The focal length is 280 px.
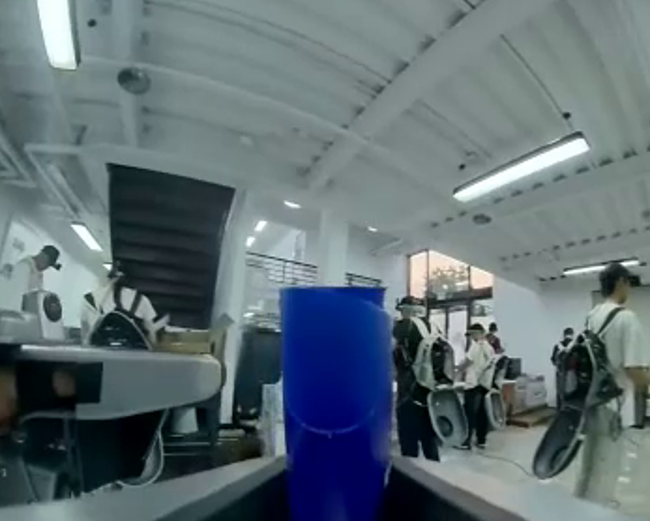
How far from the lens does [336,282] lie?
112.74 inches

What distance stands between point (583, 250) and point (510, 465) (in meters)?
3.39

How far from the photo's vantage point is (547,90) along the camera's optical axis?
5.191 feet

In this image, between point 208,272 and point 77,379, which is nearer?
point 77,379

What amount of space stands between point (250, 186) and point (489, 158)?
7.525 ft

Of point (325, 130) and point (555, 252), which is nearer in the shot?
point (325, 130)

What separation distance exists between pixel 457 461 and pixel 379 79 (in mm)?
3509

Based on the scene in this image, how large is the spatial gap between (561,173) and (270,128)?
2.76m

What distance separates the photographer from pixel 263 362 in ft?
8.68

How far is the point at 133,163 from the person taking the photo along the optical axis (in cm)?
240.2

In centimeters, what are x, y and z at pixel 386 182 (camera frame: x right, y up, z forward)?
(64.8, 83.9, 298.8)

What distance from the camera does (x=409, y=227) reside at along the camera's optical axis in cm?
354.0

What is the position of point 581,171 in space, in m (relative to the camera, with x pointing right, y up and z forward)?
(2.455, 0.985, 2.174)

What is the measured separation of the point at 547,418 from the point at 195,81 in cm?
674.0

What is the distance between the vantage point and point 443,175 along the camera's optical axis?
276.3 cm

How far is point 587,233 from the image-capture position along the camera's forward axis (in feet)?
10.37

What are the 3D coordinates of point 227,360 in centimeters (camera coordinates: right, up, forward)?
(-94.3, -93.2, 250.8)

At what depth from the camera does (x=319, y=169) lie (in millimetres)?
2696

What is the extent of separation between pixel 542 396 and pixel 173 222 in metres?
7.09

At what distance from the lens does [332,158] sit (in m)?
2.49

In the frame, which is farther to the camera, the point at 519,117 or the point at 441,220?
the point at 441,220

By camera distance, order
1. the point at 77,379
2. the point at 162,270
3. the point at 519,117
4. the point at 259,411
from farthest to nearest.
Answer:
the point at 162,270, the point at 259,411, the point at 519,117, the point at 77,379

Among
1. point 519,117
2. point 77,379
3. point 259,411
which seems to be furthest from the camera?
point 259,411
